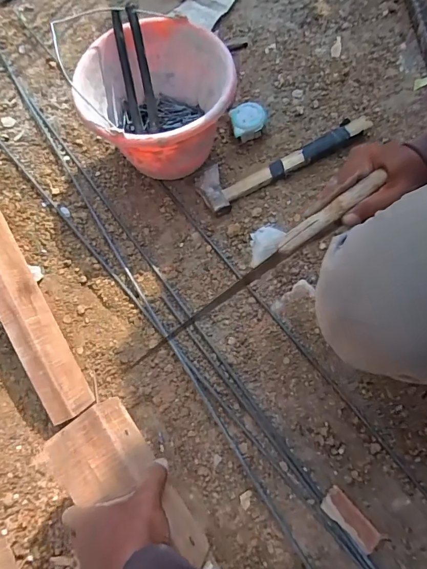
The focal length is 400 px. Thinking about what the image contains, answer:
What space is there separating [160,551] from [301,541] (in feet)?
0.980

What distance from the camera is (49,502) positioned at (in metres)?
0.569

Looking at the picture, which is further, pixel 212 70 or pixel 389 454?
pixel 212 70

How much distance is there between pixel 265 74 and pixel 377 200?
0.497 metres

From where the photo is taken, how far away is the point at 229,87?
0.576 meters

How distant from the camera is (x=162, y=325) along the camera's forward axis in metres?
0.642

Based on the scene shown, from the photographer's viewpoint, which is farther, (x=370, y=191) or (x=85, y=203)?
(x=85, y=203)

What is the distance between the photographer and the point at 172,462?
0.585 meters

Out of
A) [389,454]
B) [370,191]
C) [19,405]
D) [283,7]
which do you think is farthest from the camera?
[283,7]

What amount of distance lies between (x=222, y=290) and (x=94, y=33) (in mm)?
657

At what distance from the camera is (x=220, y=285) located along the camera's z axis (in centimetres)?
66.0

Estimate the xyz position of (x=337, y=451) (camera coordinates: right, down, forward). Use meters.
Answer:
(0.175, 0.236, 0.563)

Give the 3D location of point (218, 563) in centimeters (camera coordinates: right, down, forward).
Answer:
(0.7, 37.8, 53.8)

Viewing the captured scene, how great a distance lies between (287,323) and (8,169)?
0.600 m

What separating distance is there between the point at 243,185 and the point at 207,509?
1.667ft

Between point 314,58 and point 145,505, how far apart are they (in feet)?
2.728

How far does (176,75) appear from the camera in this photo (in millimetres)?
701

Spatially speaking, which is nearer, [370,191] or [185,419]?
[370,191]

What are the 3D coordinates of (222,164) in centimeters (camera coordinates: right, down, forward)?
(1.6, -21.8, 72.0)

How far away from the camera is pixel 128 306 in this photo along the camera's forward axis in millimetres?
657

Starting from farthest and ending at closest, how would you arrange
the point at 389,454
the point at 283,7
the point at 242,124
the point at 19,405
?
the point at 283,7 > the point at 242,124 > the point at 19,405 > the point at 389,454

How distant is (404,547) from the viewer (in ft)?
1.740

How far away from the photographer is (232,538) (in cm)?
54.6
